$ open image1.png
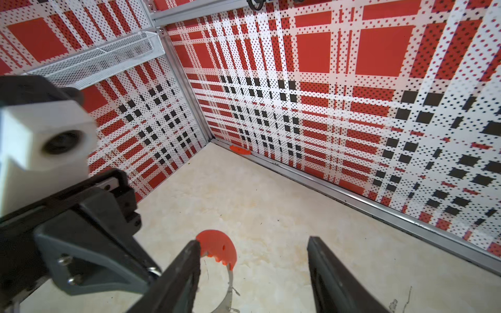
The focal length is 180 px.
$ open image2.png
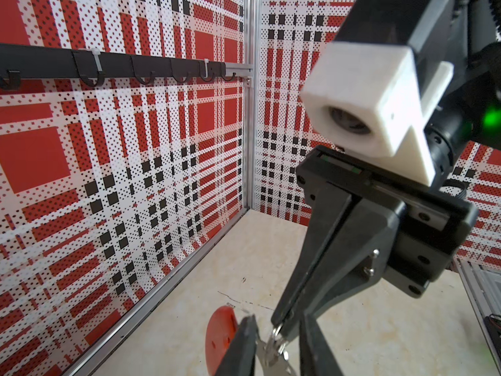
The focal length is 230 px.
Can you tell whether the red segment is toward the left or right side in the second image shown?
left

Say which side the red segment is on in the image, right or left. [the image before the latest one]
right

